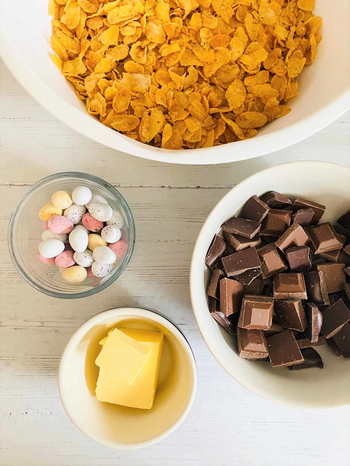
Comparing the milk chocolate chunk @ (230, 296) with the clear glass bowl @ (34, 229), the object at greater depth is the clear glass bowl.
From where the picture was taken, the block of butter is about 44.9cm away.
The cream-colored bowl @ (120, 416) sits 47.3cm from the camera.
